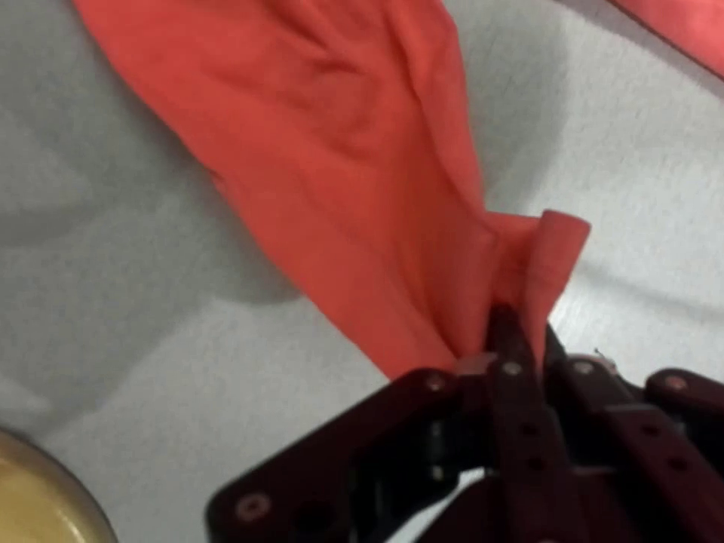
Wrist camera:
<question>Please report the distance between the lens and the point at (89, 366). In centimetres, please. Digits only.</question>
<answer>22</answer>
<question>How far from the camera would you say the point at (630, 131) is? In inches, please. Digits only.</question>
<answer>8</answer>
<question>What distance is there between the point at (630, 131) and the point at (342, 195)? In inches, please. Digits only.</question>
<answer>5</answer>
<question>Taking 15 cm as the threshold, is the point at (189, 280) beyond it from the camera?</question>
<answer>yes</answer>
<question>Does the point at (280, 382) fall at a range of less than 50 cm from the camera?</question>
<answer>yes</answer>
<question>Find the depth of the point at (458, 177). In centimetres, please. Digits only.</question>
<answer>18</answer>
